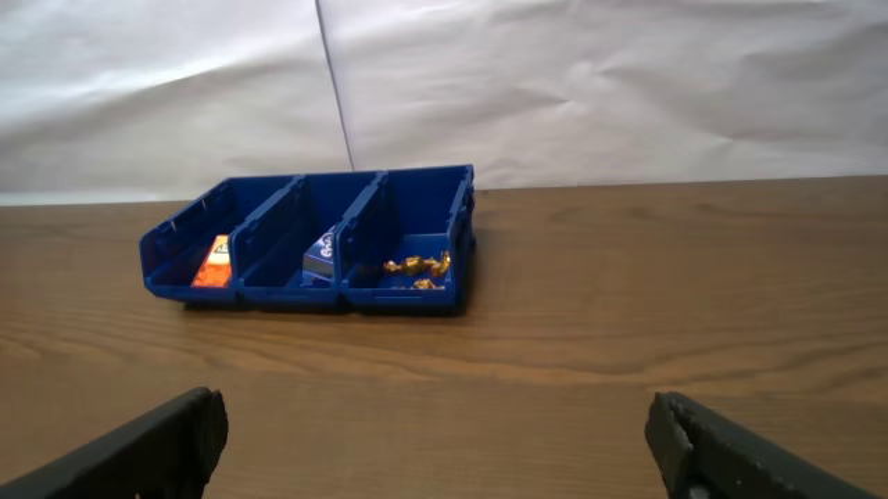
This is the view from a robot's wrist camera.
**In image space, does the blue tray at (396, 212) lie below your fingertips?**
No.

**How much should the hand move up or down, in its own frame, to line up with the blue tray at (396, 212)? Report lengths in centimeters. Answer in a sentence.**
For the arm to point straight at the blue tray at (396, 212), its up/down shift in the gripper frame is 12.1 cm down.

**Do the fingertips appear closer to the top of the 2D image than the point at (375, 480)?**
Yes.

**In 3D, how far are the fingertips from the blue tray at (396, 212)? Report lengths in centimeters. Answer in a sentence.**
Measured at the fingertips, my distance to the blue tray at (396, 212) is 40.5 cm.

